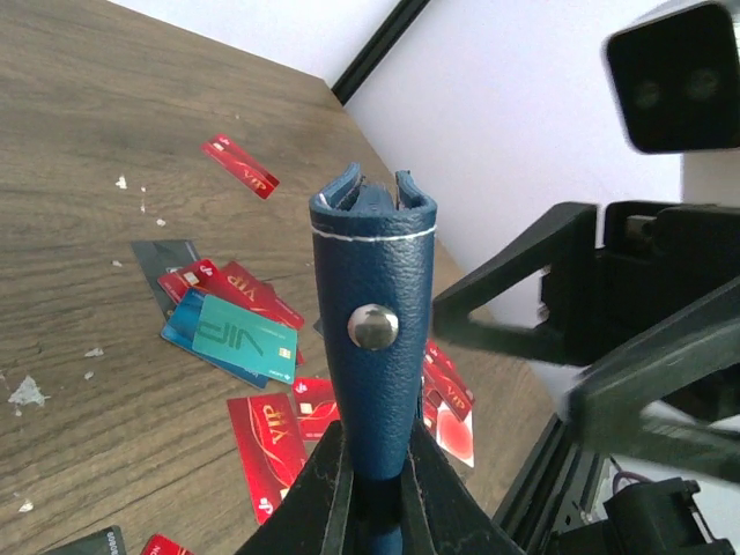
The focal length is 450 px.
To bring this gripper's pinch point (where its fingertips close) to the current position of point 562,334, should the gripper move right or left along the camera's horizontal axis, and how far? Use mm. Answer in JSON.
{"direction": "right", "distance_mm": 71}

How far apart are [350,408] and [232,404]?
27.9 centimetres

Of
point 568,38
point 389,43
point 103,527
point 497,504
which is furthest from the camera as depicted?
point 389,43

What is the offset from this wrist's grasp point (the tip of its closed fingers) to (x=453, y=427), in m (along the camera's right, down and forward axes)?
(0.083, 0.120, 0.386)

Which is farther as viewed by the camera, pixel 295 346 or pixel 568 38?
pixel 568 38

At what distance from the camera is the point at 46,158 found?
1.109 ft

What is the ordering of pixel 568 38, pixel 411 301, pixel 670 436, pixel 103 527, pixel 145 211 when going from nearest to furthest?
pixel 411 301 → pixel 670 436 → pixel 103 527 → pixel 145 211 → pixel 568 38

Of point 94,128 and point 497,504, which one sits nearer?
point 94,128

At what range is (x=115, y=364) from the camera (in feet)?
0.926

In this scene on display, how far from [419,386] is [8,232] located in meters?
0.327

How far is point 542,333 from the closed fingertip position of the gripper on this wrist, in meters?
0.099

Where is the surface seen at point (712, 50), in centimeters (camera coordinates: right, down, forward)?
(9.4, -6.4, 12.4)

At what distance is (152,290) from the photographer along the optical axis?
33.2 centimetres

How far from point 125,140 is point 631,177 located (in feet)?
2.127

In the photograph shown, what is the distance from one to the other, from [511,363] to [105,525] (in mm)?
555

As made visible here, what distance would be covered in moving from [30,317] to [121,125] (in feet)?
0.739

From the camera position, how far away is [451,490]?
2.48 inches

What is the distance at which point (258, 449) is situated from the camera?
1.031 feet

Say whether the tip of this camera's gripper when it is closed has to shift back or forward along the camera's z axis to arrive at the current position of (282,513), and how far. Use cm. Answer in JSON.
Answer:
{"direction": "back", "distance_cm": 3.7}

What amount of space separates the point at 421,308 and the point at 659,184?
710 millimetres

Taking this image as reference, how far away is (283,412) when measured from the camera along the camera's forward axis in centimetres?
34.7

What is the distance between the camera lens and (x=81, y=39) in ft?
1.472

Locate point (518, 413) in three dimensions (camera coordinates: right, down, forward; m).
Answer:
(0.189, 0.173, 0.593)

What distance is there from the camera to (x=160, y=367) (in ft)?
0.990

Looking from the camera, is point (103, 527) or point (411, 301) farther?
point (103, 527)

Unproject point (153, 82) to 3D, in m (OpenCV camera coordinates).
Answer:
(-0.241, -0.216, 0.487)

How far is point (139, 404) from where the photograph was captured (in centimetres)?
27.8
